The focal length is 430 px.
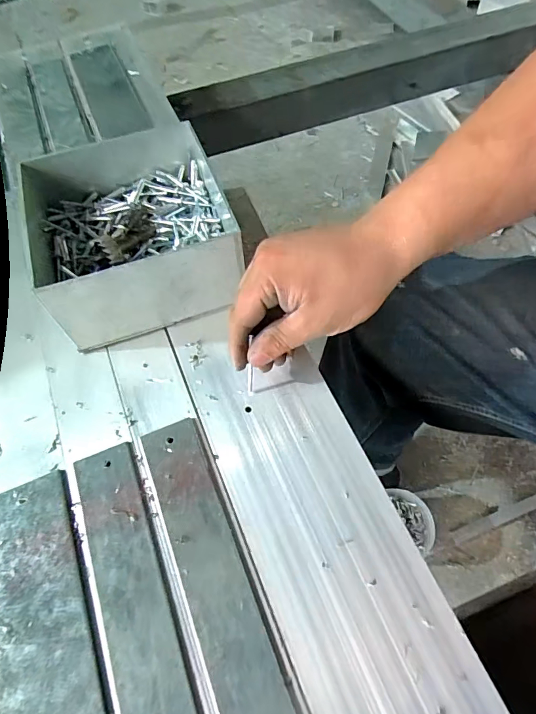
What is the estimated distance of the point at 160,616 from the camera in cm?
26.4

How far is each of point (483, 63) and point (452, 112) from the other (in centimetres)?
64.0

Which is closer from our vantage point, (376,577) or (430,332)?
(376,577)

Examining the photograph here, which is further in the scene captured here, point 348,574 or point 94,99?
point 94,99

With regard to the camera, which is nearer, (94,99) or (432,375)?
(432,375)

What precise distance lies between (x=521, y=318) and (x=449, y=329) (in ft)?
0.182

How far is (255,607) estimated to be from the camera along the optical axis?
0.267 metres

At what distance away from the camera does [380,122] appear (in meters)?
1.347

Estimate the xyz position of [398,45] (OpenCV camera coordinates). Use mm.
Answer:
(233, -558, 770)

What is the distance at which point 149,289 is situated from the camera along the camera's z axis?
328mm

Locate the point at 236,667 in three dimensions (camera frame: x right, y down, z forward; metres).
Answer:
(-0.019, 0.181, 0.251)

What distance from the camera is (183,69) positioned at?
5.013 feet

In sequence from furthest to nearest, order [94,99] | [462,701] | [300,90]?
1. [300,90]
2. [94,99]
3. [462,701]

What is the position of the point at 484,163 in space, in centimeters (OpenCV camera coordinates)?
(13.6, -12.2, 27.0)

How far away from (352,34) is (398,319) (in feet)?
6.031

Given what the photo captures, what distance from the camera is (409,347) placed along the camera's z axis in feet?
1.327

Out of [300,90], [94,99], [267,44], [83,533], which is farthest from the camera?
[267,44]

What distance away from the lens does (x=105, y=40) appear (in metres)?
0.611

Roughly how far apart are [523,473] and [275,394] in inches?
27.80

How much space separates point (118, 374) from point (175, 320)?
0.065m

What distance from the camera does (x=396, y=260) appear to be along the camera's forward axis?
274 mm

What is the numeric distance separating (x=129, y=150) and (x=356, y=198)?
0.942m

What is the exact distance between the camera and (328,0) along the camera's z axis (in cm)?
181.7
